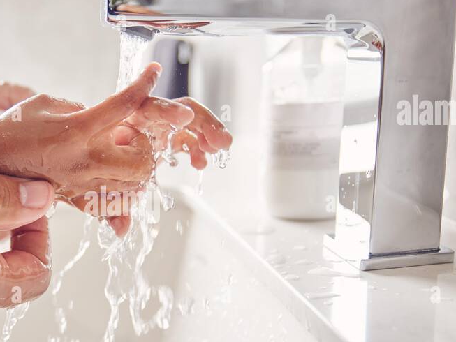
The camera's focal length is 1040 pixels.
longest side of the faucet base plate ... 66 mm.
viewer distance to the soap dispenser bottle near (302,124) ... 621 mm.
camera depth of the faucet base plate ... 522 mm.
